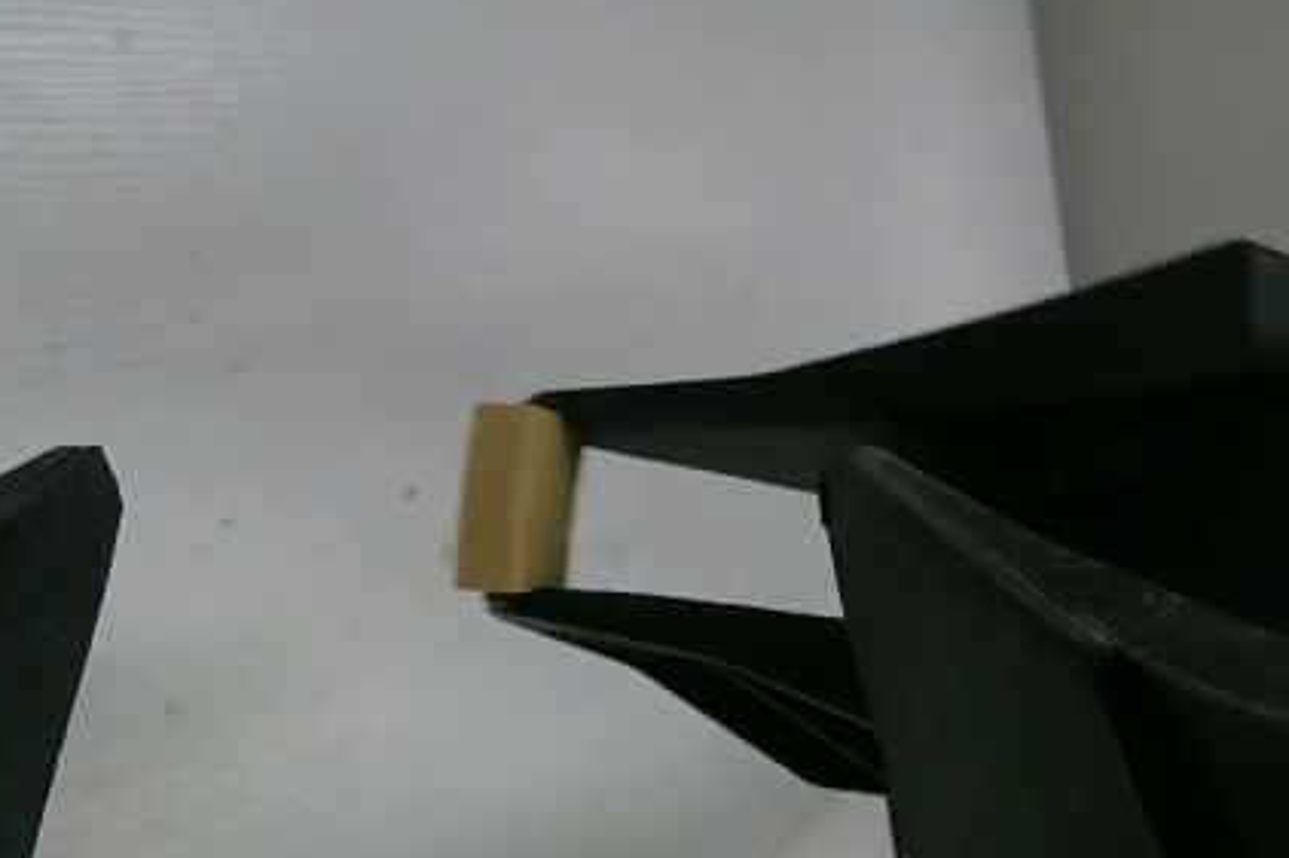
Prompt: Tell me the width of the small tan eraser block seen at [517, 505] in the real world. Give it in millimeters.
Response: 19 millimeters.

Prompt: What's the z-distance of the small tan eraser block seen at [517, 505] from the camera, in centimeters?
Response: 20.5 centimeters.

